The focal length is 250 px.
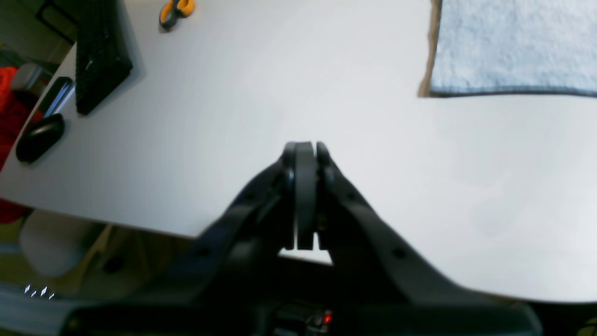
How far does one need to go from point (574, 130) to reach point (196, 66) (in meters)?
0.44

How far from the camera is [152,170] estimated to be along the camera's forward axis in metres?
0.34

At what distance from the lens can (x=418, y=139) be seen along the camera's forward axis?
20.4cm

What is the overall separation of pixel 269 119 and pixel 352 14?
0.514 ft

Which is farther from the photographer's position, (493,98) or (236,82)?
(236,82)

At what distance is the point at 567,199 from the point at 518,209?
0.03 meters

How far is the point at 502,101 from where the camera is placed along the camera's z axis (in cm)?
19.0

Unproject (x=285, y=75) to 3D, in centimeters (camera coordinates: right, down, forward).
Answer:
(-2.1, -11.2, 30.0)

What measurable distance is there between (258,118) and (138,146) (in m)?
0.21

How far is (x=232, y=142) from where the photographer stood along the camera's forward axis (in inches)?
11.56

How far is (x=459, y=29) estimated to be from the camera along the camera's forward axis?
22.6cm

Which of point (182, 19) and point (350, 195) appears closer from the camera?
point (350, 195)

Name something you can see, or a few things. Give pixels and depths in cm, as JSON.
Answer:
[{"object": "black keyboard-like slab", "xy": [100, 52], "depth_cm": 51.9}, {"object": "dark mouse", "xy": [40, 137], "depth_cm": 51.5}]

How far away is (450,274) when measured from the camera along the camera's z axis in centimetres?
16.2

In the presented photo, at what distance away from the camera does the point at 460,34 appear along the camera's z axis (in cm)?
22.4

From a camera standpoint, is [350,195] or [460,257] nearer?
[350,195]

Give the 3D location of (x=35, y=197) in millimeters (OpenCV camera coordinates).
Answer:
(-502, 49, 465)

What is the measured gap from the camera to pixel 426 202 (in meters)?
0.18
